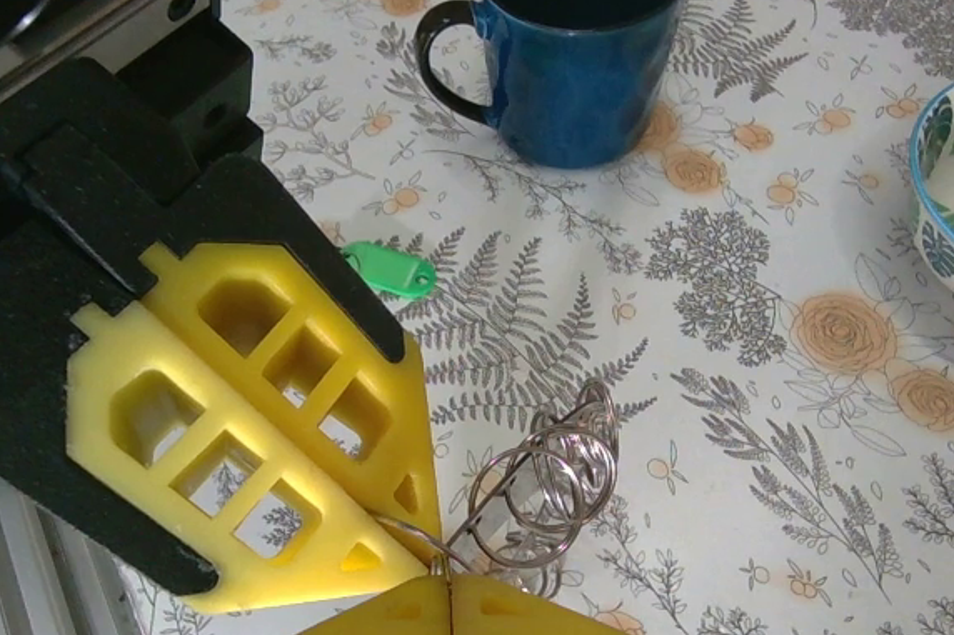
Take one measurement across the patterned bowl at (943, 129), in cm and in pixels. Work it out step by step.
Real size ≈ 7.6 cm
Edges: (940, 92), (940, 280)
Size in pixels = 280 - 92 = 188 px
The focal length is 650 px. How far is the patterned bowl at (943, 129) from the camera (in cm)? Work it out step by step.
Depth = focal length × real size / size in pixels = 650 × 7.6 / 188 = 26.3 cm
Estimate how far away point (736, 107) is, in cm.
34.2
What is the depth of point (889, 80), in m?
0.340
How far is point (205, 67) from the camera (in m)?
0.115
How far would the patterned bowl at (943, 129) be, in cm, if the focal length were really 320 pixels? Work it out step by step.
Depth = focal length × real size / size in pixels = 320 × 7.6 / 188 = 12.9 cm
